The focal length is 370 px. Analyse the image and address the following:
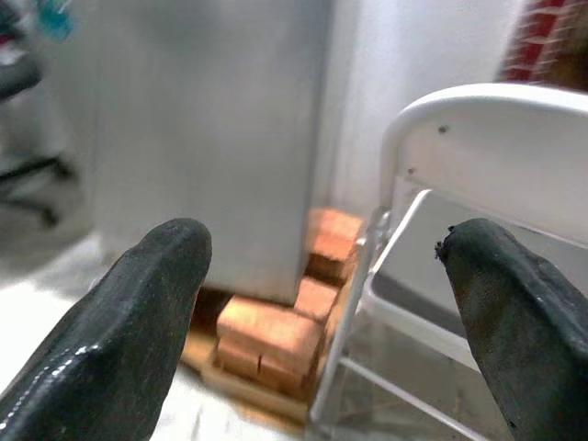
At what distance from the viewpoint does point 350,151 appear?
0.982 metres

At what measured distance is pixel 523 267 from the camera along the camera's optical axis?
0.238 feet

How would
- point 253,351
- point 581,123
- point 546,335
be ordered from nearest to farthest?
point 546,335 < point 581,123 < point 253,351

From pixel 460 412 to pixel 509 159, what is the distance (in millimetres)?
705

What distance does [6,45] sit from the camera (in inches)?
40.19

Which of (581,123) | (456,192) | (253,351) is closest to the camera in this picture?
(581,123)

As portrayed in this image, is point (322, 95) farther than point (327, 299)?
No

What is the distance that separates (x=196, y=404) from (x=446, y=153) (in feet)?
2.399

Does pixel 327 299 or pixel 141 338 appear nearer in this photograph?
pixel 141 338

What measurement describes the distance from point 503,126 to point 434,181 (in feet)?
0.367

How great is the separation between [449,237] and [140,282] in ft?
0.251

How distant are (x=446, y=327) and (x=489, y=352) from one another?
1.573 ft

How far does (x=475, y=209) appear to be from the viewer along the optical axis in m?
0.424

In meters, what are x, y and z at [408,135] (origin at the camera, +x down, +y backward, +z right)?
(-0.088, -0.396, 0.122)

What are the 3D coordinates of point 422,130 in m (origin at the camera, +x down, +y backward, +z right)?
(-0.089, -0.381, 0.132)

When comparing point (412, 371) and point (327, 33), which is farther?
point (412, 371)

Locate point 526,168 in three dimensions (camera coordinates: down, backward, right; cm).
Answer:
(-4.5, -34.1, 21.6)

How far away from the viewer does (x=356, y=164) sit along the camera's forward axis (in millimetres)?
998

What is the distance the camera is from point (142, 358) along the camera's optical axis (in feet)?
0.212

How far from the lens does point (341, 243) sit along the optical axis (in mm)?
937

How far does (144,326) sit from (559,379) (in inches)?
2.76

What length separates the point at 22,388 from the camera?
2.11 inches

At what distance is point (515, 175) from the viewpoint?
355 mm
